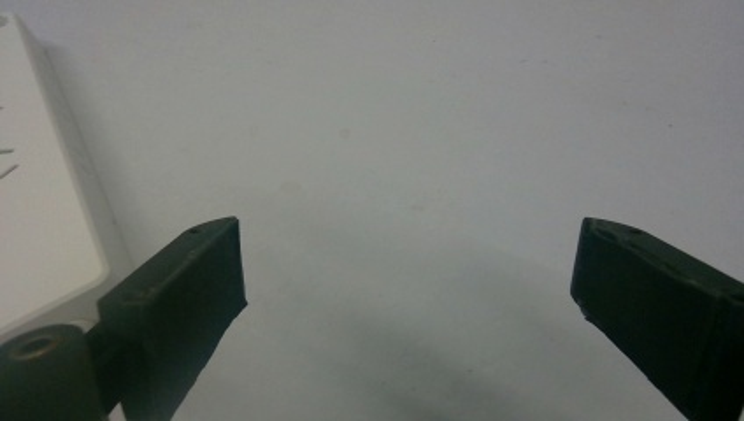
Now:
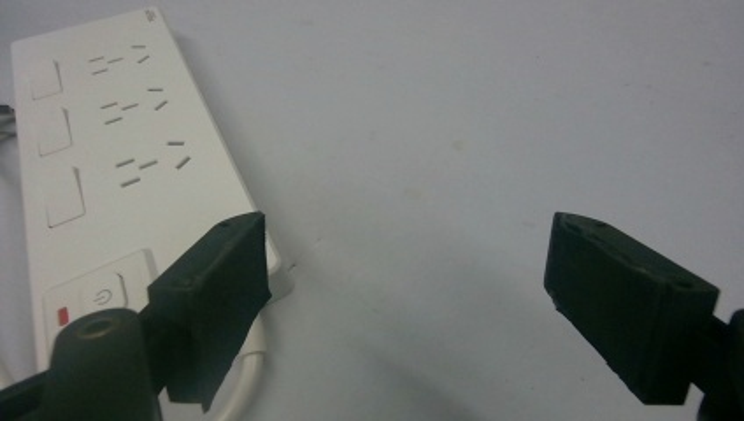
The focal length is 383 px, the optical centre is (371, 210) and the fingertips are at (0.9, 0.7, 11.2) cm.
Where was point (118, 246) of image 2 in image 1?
out of view
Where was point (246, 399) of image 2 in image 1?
out of view
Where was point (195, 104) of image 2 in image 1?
[37, 108]
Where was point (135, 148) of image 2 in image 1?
out of view
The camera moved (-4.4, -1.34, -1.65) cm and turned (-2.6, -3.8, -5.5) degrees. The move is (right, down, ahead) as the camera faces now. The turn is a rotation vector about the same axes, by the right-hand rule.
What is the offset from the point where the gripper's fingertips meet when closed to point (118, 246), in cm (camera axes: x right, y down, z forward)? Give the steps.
In image 1: out of view, so can't triangulate
Depth by eye ≈ 15.0 cm
Right of the camera = (x − centre x) × depth ÷ focal length = (118 − 371) × 15.0 ÷ 383 = -9.9 cm
Down from the camera = (y − centre y) × depth ÷ focal length = (246 − 210) × 15.0 ÷ 383 = 1.4 cm
From the fingertips = (right, down, depth) − fingertips = (-9.9, 1.4, 15.0) − (0.9, 0.7, 11.2) = (-10.8, 0.7, 3.8) cm
Between the fingers? no
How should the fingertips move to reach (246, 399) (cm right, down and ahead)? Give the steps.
In image 1: out of view, so can't triangulate
Depth by eye ≈ 13.5 cm
Right of the camera = (x − centre x) × depth ÷ focal length = (246 − 371) × 13.5 ÷ 383 = -4.4 cm
Down from the camera = (y − centre y) × depth ÷ focal length = (399 − 210) × 13.5 ÷ 383 = 6.7 cm
From the fingertips = (right, down, depth) − fingertips = (-4.4, 6.7, 13.5) − (0.9, 0.7, 11.2) = (-5.3, 6.0, 2.3) cm
Between the fingers? no
